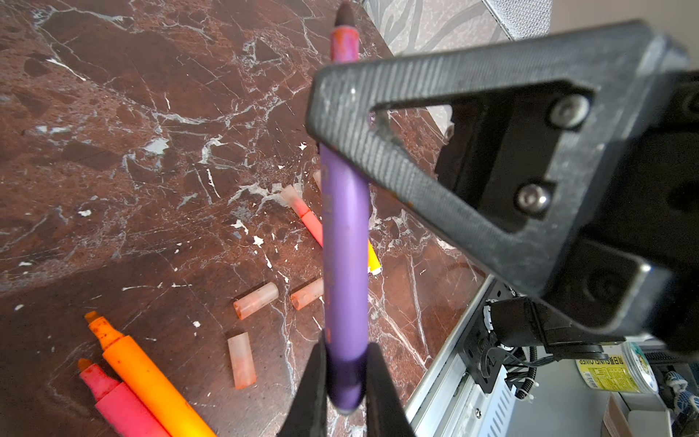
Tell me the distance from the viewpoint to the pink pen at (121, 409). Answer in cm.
That's 14.9 centimetres.
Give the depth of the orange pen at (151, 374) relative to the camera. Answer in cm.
I'd estimate 16.2 centimetres.
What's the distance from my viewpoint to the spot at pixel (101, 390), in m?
0.149 metres.
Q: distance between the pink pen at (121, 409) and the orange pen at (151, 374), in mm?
Close to 19 millimetres.
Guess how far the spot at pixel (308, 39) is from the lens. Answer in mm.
About 439 millimetres from the camera.
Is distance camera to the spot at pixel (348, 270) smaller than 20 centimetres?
yes
